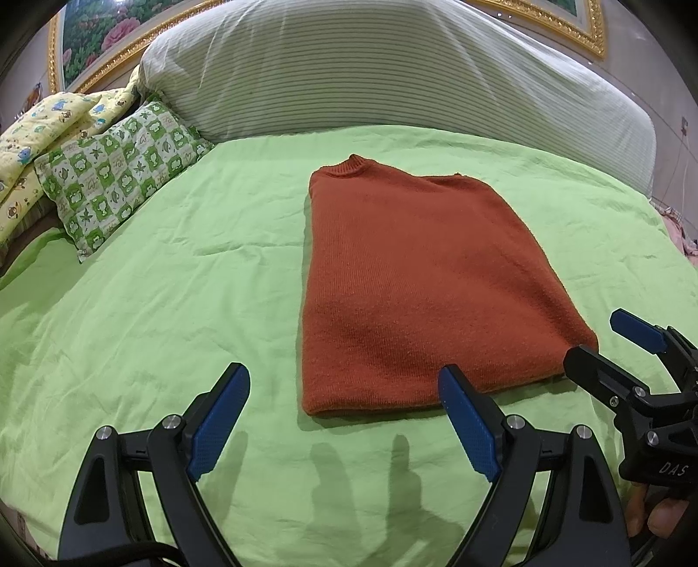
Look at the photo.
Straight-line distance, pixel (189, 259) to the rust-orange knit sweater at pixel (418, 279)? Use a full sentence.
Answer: A string stretched from pixel (189, 259) to the rust-orange knit sweater at pixel (418, 279) would measure 275 mm.
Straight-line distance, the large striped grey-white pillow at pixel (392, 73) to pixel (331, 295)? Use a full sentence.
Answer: A string stretched from the large striped grey-white pillow at pixel (392, 73) to pixel (331, 295) would measure 444 mm.
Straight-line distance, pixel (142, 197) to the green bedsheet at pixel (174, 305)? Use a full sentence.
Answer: A string stretched from pixel (142, 197) to the green bedsheet at pixel (174, 305) would measure 354 mm.
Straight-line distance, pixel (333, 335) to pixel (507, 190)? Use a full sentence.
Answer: A string stretched from pixel (333, 335) to pixel (507, 190) would measure 369 mm.
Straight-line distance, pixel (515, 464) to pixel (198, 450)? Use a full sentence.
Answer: A string stretched from pixel (515, 464) to pixel (198, 450) would measure 91 mm.
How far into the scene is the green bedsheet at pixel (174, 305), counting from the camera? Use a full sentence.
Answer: The distance from the camera to the green bedsheet at pixel (174, 305) is 248 mm.
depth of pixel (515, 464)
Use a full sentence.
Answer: The distance from the camera to pixel (515, 464) is 50 mm.
